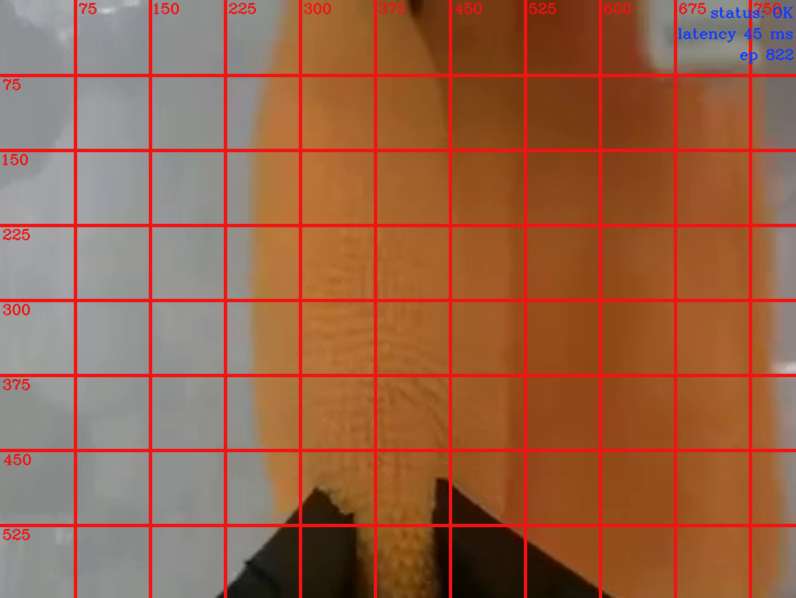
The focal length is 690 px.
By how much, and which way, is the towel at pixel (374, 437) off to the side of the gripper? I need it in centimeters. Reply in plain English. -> Roughly 0.4 centimeters to the left for the towel at pixel (374, 437).
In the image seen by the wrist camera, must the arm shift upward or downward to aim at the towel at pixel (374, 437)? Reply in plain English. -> Shift up, then it points at the towel at pixel (374, 437).
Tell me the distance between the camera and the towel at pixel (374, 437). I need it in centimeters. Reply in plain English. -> 9.3 centimeters.
